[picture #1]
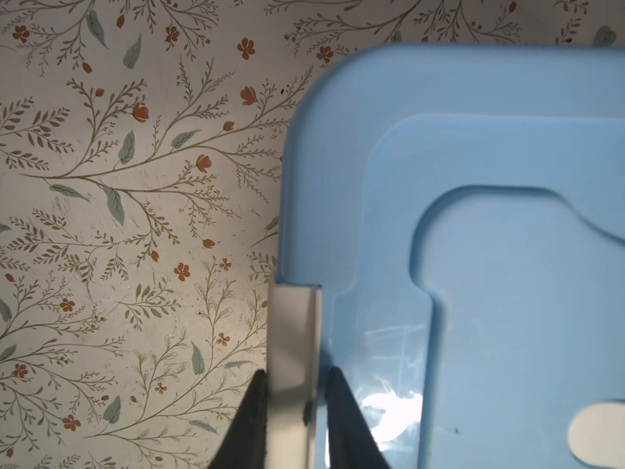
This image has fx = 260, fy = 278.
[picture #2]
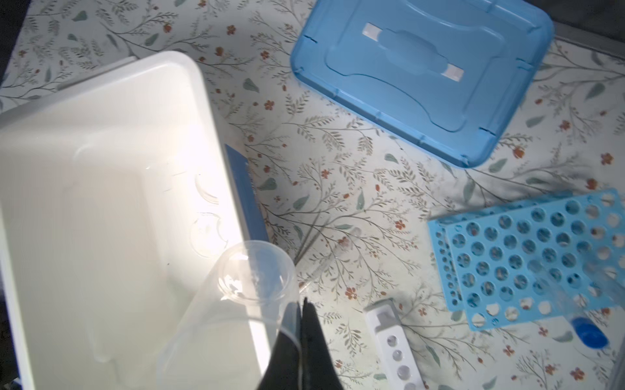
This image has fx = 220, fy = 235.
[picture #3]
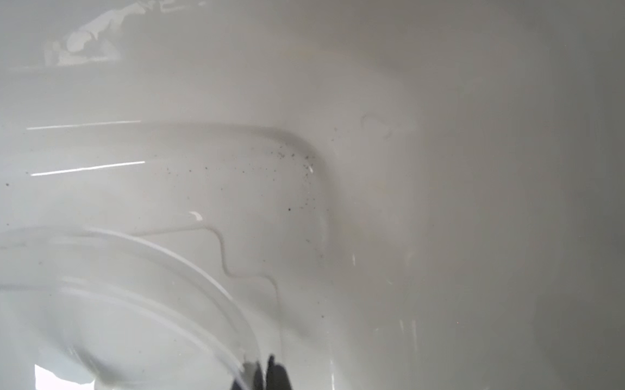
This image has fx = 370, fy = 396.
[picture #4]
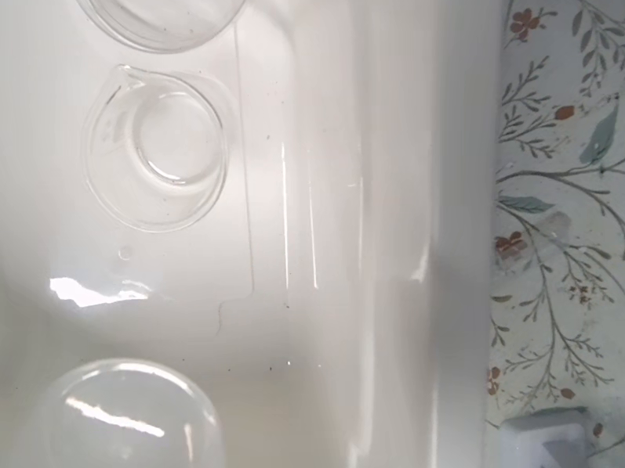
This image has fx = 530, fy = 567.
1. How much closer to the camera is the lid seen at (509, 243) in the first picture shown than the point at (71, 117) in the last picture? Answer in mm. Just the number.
159
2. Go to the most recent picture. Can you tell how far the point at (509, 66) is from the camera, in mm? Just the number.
281
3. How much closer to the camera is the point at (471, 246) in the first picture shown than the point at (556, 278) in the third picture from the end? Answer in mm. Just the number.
173
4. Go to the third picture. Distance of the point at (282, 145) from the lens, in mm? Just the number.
153
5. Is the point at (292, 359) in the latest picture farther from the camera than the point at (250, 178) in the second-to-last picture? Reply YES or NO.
YES
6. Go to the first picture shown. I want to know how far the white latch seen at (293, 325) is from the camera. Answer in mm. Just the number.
88
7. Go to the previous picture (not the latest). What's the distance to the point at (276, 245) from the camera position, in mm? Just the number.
153
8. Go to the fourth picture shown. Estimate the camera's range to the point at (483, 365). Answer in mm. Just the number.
121
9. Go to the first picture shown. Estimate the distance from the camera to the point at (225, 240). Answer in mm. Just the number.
264
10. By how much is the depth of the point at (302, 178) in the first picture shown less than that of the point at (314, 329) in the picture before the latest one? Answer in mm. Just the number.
74
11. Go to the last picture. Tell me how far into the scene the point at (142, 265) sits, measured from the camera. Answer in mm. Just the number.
280
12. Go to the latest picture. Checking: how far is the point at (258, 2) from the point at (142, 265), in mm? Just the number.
141
